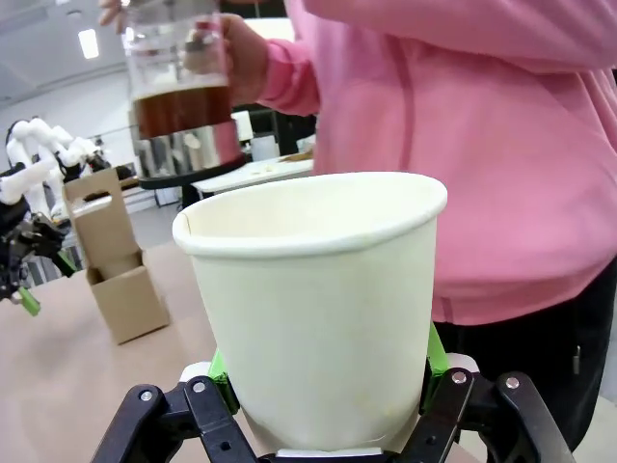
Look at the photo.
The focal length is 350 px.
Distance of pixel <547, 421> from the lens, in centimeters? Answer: 7
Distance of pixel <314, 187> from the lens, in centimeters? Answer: 14
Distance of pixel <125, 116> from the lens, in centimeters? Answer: 524
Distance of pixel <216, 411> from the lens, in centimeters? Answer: 9
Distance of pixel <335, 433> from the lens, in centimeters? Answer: 9
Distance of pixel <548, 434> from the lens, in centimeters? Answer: 6
